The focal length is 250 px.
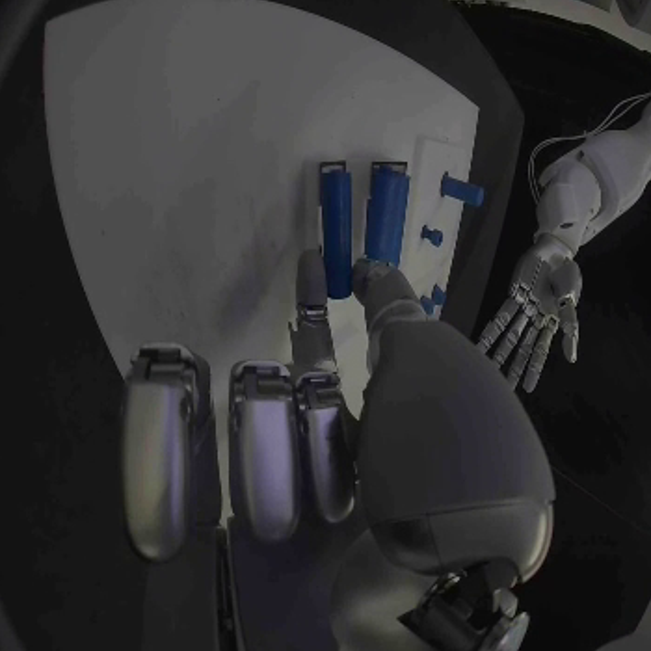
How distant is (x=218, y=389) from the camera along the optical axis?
0.140m

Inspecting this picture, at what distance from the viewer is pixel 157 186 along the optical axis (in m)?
0.086

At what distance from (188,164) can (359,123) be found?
0.108 meters

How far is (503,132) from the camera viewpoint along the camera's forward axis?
1.147 feet

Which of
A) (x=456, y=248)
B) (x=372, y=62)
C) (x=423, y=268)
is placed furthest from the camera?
(x=456, y=248)

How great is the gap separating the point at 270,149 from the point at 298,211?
1.32 inches

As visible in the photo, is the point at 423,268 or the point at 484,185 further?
the point at 484,185

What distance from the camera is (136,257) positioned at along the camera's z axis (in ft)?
0.292

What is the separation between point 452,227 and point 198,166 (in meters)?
0.312

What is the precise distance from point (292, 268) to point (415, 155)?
14.1 cm

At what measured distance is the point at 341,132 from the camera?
13.7cm

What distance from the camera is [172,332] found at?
111 millimetres

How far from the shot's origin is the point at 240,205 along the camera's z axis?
4.55 inches

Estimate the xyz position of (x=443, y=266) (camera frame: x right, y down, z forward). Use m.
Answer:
(0.164, -0.067, 0.321)

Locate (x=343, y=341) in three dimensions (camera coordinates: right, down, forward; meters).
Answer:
(0.015, 0.010, 0.204)

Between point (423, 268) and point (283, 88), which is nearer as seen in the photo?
point (283, 88)

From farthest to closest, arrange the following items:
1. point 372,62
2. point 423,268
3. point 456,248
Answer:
point 456,248
point 423,268
point 372,62

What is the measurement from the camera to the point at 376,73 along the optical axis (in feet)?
0.443

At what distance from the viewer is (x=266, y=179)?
4.70 inches

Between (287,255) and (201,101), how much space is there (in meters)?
0.081

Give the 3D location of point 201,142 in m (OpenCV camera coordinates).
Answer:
(-0.055, -0.063, 0.091)

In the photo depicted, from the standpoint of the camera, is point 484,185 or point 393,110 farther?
point 484,185

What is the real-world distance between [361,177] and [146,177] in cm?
12.4
